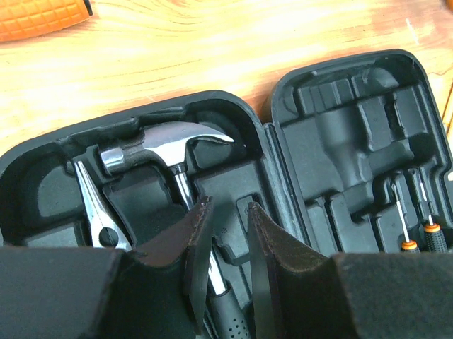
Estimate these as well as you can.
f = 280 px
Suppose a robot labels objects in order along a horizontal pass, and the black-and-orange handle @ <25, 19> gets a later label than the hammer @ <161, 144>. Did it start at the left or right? right
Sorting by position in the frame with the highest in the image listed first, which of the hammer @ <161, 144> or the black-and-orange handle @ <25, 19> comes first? the black-and-orange handle
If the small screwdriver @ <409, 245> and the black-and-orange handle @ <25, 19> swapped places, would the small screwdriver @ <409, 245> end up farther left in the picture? yes
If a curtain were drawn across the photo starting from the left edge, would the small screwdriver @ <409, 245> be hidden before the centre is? no
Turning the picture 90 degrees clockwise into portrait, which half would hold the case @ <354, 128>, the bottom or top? bottom
